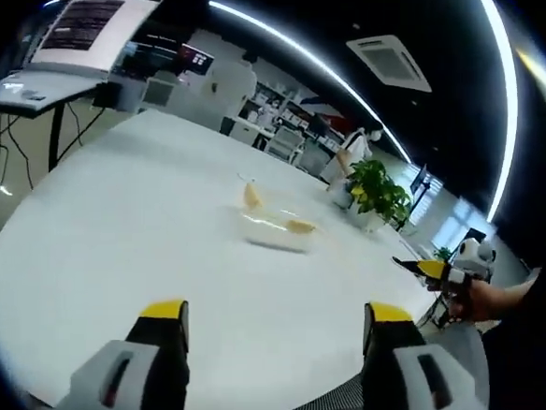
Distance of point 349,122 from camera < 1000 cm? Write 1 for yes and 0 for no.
1
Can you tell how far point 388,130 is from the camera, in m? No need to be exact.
4.40 m, roughly.
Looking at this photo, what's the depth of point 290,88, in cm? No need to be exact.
523 cm.
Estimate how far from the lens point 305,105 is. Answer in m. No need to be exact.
It's 5.55 m away.
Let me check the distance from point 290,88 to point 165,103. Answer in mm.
About 5084 mm.
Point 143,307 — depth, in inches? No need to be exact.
I'd estimate 6 in.
